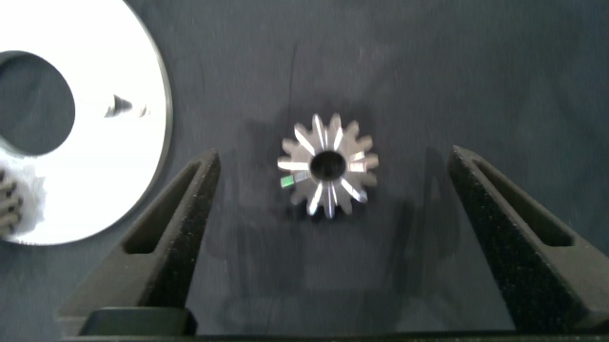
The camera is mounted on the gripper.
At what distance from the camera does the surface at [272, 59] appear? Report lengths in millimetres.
roughly 148 mm

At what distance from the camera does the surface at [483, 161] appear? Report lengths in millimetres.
roughly 110 mm

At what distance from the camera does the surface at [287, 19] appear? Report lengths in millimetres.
roughly 145 mm

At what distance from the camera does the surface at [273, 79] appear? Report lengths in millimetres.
roughly 150 mm

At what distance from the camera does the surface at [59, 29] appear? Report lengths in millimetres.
roughly 142 mm

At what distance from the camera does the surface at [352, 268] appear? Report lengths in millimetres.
roughly 161 mm

